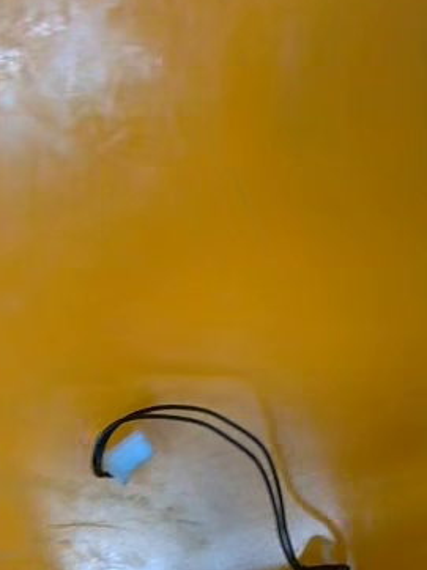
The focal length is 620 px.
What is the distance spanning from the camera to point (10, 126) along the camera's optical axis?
9.7 centimetres

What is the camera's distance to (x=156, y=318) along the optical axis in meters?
0.10

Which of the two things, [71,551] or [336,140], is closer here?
[336,140]

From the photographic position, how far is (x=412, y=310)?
0.336 feet

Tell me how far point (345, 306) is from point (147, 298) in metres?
0.03

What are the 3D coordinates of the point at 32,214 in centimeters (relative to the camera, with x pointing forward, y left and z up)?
(10.1, 2.8, 1.1)

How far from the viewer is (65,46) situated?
0.304 feet

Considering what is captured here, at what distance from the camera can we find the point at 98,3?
9.1 cm

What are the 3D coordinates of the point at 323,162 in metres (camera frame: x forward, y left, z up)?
(0.096, -0.017, 0.018)

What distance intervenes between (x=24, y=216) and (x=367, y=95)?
5.5 centimetres

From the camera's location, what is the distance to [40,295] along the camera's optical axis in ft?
0.34

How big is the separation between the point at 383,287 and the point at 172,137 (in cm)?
4.1

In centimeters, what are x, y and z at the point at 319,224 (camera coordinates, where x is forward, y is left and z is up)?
(9.9, -1.7, 0.9)

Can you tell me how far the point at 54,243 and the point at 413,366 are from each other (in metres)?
0.06

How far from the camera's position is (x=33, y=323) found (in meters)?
0.11

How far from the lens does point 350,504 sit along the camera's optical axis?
116 mm

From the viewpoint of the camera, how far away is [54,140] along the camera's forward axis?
9.7 centimetres

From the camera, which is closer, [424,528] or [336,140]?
[336,140]

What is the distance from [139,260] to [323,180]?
0.105 feet
